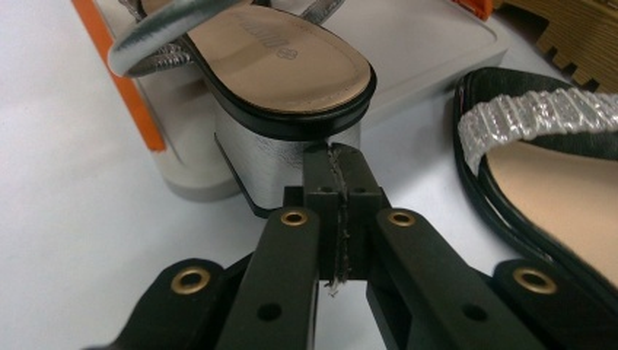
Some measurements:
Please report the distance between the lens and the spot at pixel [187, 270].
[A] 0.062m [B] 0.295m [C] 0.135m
A
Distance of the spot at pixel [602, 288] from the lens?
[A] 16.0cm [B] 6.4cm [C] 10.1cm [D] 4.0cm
C
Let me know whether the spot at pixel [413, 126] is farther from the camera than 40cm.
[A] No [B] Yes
A
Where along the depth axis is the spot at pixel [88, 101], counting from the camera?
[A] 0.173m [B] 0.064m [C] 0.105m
A
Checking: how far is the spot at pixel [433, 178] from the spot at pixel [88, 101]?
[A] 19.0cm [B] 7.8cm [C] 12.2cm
A
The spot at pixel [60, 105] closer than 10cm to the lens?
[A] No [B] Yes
A
